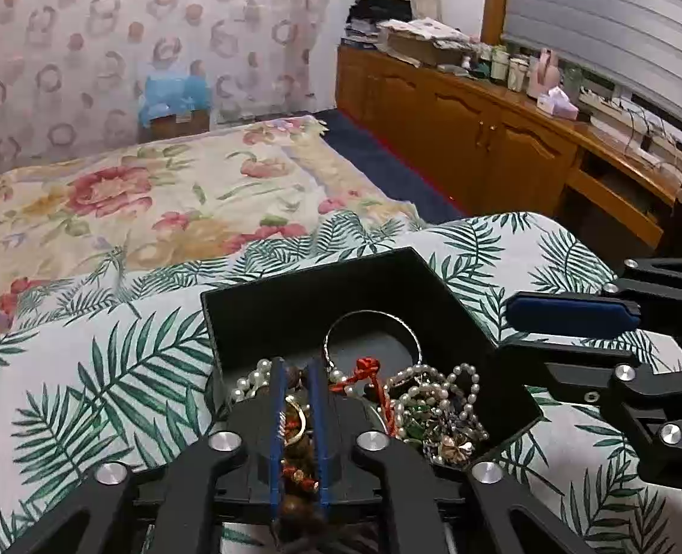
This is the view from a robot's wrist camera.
The z-distance from the camera to the surface at [188, 325] is 22.5 cm.
Of the surface at [37, 490] and the surface at [66, 326], the more remote from the camera is the surface at [66, 326].
In terms of distance to the camera, between the surface at [195, 34] and the surface at [24, 338] the larger belongs to the surface at [195, 34].
Checking the surface at [517, 35] against the surface at [48, 535], the farther from the camera turns out to be the surface at [517, 35].
